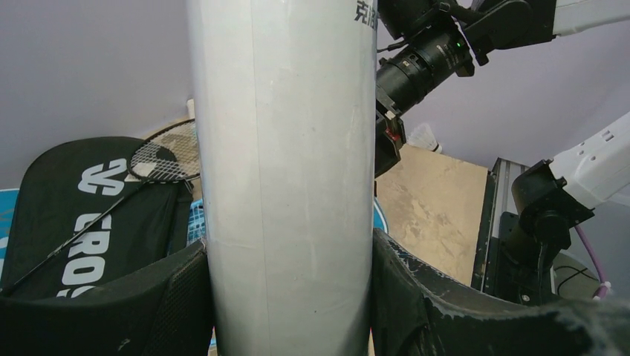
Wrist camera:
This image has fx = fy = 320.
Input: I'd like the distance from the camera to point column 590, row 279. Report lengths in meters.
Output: 0.453
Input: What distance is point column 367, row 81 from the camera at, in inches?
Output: 3.6
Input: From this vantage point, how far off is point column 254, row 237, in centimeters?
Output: 8.7
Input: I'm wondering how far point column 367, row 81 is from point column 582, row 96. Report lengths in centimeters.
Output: 69.1
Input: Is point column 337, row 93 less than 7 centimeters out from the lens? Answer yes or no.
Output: no
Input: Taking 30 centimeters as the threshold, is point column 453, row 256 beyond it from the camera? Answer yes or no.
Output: yes
